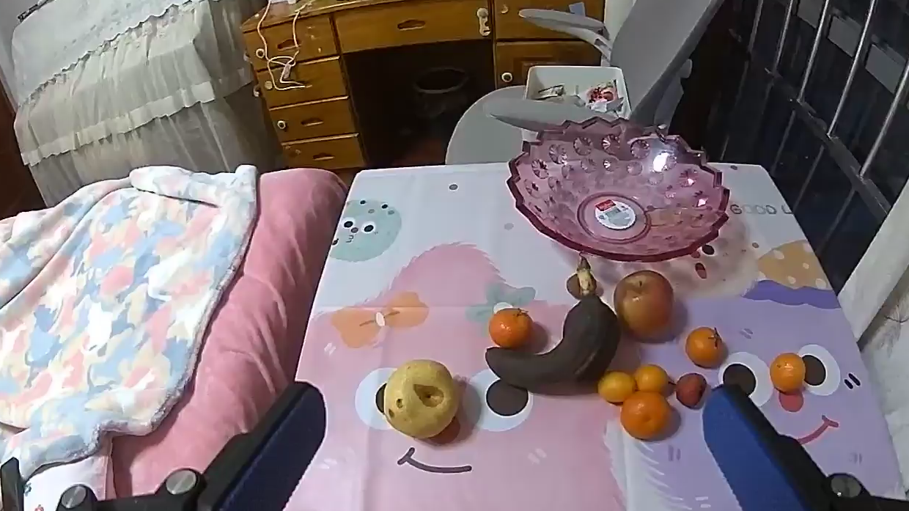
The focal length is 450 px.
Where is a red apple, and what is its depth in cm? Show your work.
Position in the image: (643, 296)
Endpoints: (644, 270), (644, 339)
Size in pixels = 339 − 270 = 69 px
Real size ≈ 7.0 cm
Distance from the camera = focal length × real size / size in pixels = 450 × 7.0 / 69 = 45.7 cm
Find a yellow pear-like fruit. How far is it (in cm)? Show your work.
Position in the image: (420, 399)
Endpoints: (383, 399), (459, 399)
Size in pixels = 459 − 383 = 76 px
Real size ≈ 6.7 cm
Distance from the camera = focal length × real size / size in pixels = 450 × 6.7 / 76 = 39.7 cm
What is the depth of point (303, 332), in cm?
72.2
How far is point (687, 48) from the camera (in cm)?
65.2
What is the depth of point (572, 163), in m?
0.613
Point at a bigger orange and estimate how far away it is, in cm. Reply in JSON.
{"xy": [643, 412], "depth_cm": 37.4}
